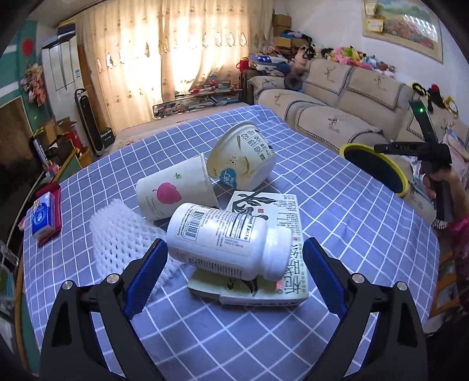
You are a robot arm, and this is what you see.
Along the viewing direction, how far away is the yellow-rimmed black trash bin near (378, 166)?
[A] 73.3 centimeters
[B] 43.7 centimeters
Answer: [B]
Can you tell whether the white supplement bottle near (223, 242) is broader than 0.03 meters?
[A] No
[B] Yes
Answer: [B]
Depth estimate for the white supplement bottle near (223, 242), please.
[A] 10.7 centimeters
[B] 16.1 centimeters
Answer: [A]
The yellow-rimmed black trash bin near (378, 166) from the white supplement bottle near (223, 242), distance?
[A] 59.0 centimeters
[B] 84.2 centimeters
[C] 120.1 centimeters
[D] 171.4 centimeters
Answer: [A]
